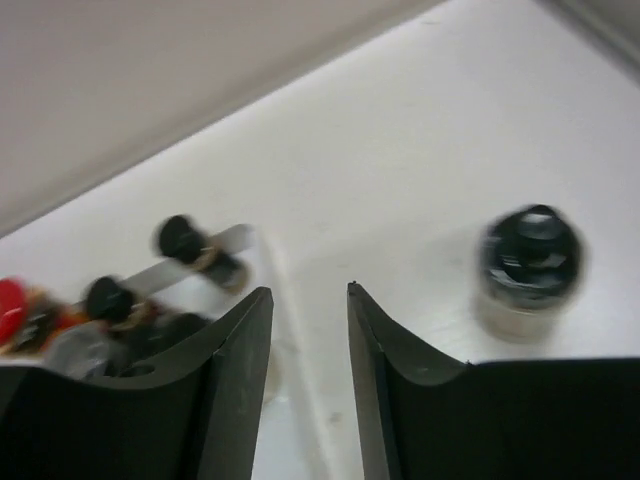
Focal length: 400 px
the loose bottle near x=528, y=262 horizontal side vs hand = right
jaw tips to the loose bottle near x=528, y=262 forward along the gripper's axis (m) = 0.050
